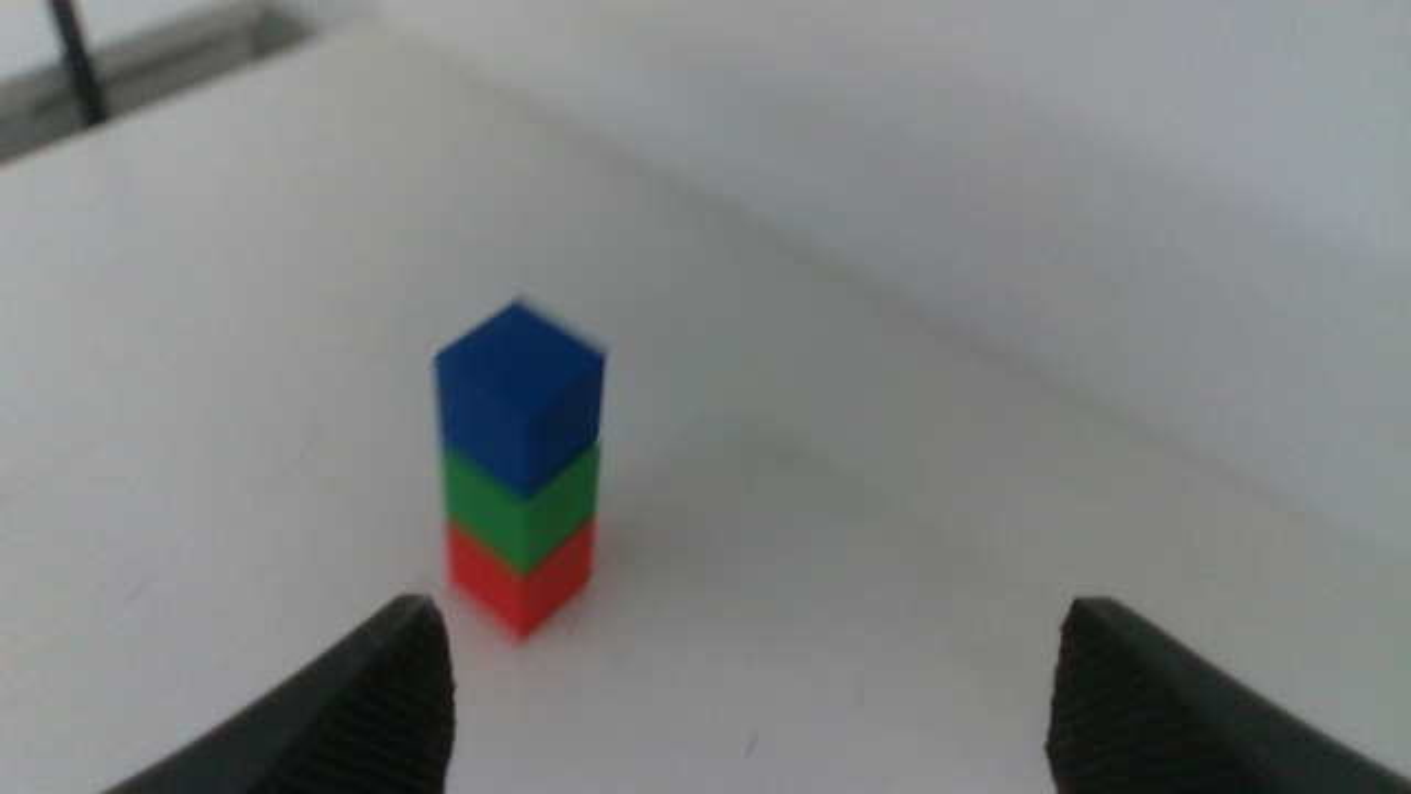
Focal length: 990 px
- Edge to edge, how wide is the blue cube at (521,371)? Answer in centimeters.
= 7.3
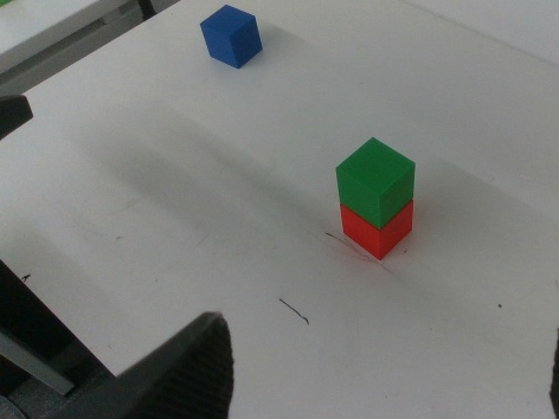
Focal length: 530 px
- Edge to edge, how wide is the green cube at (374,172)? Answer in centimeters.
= 6.8
